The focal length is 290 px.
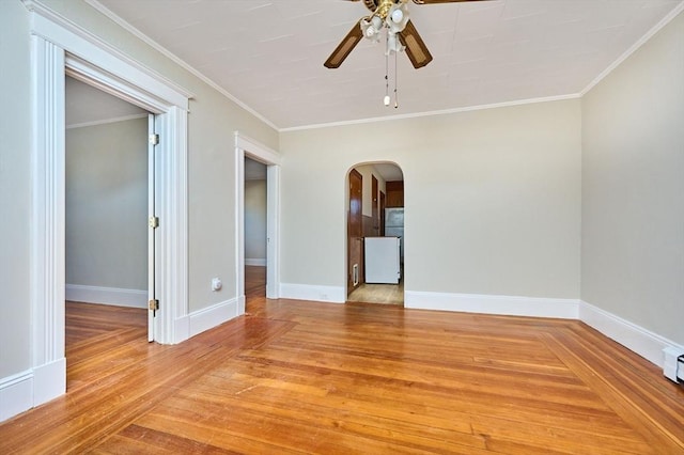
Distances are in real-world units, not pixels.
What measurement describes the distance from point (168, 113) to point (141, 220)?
5.55 ft

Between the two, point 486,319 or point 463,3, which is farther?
point 486,319

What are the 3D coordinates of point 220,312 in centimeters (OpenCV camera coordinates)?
(-127, 89, 299)

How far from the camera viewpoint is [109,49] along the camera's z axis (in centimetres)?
195

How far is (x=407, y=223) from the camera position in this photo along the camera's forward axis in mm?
3676

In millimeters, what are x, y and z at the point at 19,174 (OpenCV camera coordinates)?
(-1718, -282, 1523)

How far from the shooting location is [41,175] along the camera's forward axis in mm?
1596

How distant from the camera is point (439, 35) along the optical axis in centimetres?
214

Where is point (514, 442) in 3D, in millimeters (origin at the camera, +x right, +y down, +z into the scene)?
(800, 998, 1324)

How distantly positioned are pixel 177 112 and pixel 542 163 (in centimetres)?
380

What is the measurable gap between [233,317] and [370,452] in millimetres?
2316

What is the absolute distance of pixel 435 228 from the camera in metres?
3.57

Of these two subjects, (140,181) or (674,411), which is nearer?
(674,411)

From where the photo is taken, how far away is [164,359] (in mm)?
2178

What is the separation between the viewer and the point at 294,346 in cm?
242

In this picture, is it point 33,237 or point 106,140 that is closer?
point 33,237

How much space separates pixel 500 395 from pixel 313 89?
9.91ft

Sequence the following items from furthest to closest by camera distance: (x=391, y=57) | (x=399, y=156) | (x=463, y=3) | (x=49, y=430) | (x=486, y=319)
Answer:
1. (x=399, y=156)
2. (x=486, y=319)
3. (x=391, y=57)
4. (x=463, y=3)
5. (x=49, y=430)

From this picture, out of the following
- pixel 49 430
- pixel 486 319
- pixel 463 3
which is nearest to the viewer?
pixel 49 430

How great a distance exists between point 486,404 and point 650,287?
1.72 metres

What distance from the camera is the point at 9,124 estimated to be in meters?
1.48

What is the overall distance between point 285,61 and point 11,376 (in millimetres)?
2718

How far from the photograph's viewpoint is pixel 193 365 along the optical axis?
208 centimetres
